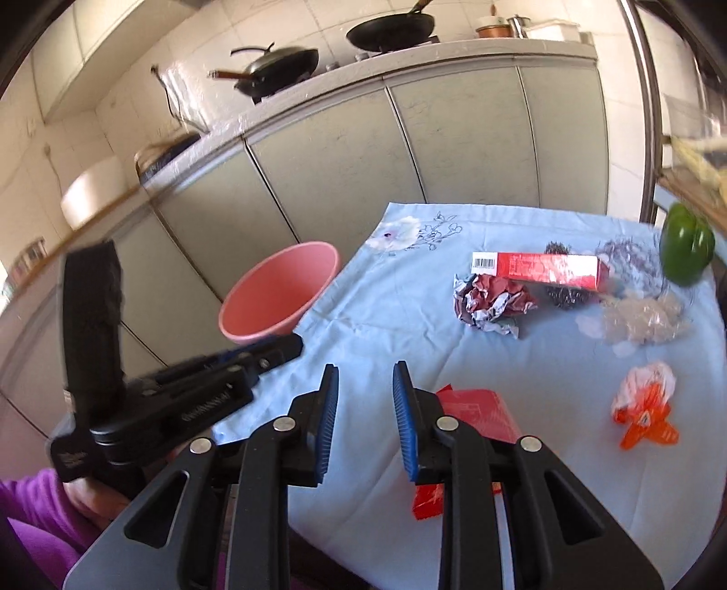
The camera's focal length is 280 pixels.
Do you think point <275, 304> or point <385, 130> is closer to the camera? point <275, 304>
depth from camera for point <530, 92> 52.6 cm
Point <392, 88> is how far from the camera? 54.8 cm
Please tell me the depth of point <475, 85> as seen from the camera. 53.3 cm
